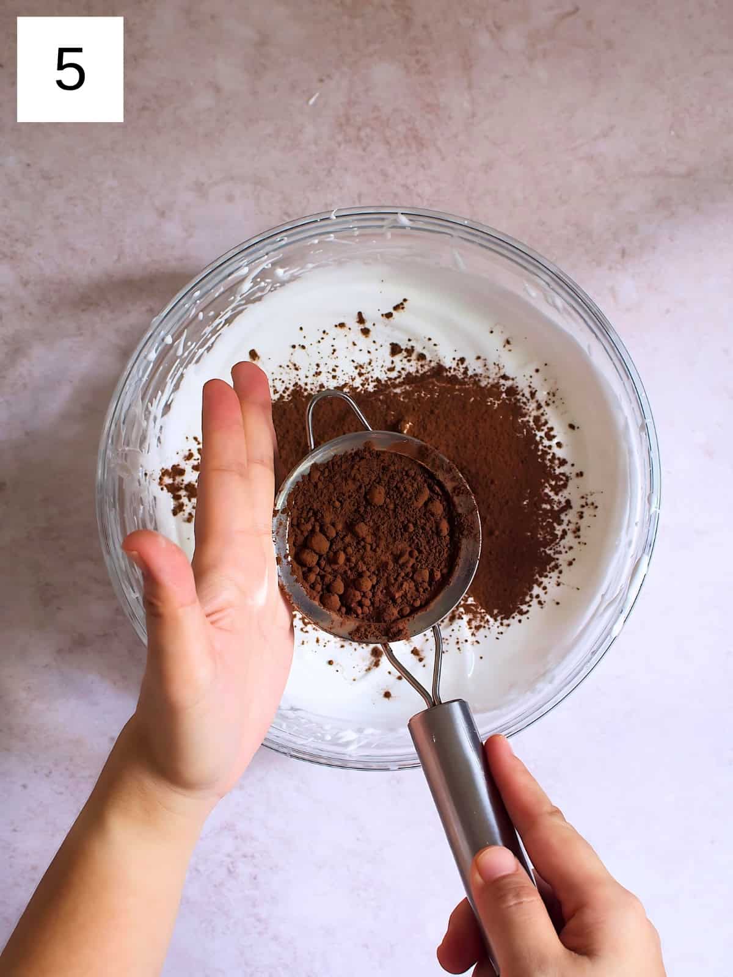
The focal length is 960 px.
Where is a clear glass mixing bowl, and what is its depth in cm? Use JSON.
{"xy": [386, 246], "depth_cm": 41.7}
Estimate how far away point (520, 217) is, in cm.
41.3
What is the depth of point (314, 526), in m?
0.383
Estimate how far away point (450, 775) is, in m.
0.343
